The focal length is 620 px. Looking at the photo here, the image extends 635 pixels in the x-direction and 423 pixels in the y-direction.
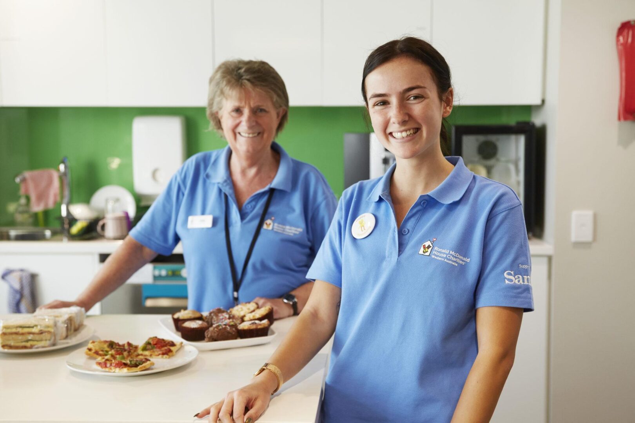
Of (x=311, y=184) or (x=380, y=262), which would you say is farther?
(x=311, y=184)

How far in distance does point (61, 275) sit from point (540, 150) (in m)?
2.48

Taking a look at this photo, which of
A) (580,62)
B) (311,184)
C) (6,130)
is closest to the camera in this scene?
(311,184)

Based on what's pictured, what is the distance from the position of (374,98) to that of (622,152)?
6.65ft

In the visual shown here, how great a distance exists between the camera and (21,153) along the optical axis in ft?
12.1

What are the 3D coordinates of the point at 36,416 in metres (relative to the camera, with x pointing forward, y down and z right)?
(1.10, 0.36, -0.50)

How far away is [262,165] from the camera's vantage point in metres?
1.99

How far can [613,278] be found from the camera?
288cm

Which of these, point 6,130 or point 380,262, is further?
point 6,130

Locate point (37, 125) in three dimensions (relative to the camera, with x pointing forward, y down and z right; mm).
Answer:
(3730, -518, -1680)

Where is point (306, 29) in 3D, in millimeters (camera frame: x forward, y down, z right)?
(3195, -936, -55)

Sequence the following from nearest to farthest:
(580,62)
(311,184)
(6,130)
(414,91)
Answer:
1. (414,91)
2. (311,184)
3. (580,62)
4. (6,130)

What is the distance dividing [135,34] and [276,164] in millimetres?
1640

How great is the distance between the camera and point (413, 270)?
120cm

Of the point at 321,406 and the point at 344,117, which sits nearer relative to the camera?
the point at 321,406

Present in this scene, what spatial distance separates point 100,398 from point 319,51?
2382 mm

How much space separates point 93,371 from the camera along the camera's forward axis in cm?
128

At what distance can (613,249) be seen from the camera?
2.87 metres

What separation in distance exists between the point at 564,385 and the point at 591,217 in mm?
797

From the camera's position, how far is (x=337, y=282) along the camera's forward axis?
4.44ft

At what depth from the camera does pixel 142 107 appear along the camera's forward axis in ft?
11.8

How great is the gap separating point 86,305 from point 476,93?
2.20m

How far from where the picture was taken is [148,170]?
355 cm
